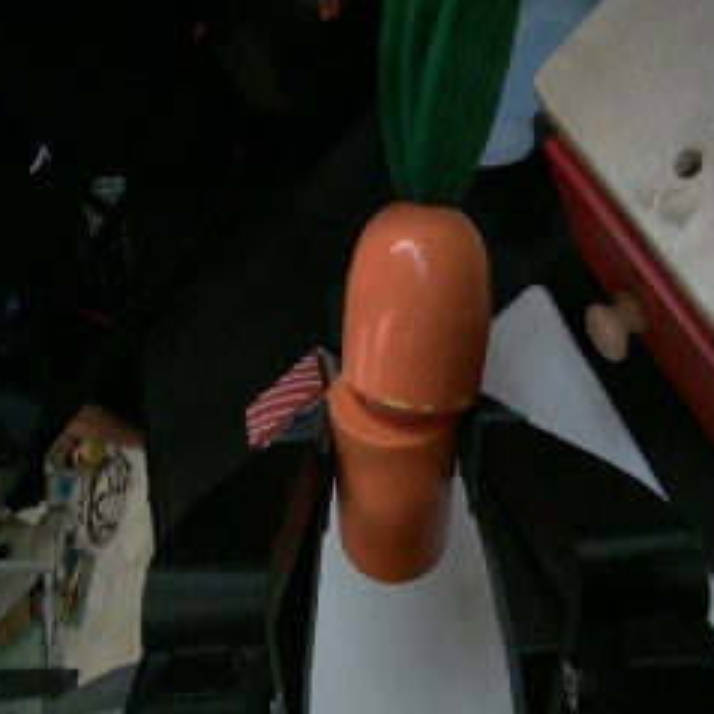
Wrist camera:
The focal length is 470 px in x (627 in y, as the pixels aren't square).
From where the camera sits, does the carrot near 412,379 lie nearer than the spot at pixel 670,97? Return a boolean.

true

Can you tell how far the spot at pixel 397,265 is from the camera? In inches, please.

It's roughly 4.2in from the lens.

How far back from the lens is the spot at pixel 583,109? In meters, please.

0.189m or so.

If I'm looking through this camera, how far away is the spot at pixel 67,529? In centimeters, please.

Somewhere near 183.5cm.

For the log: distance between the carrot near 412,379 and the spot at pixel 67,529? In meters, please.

~2.123m

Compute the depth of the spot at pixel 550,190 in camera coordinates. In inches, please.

It's about 12.0in away.

